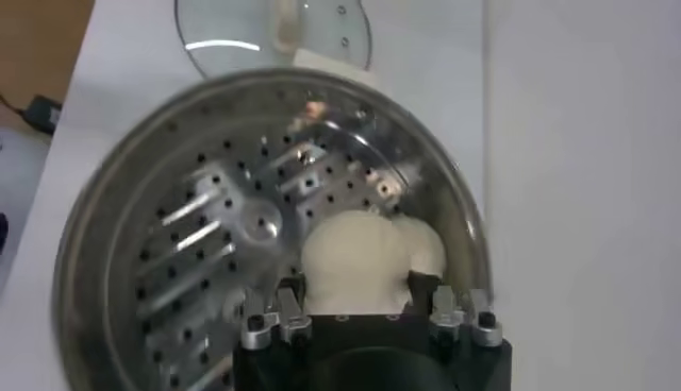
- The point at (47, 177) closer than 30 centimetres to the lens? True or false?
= false
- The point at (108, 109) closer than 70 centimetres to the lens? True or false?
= true
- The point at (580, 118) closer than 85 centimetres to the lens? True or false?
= true
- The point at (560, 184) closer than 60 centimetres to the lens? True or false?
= true
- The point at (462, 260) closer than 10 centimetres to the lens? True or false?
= false
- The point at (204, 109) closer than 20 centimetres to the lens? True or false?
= false
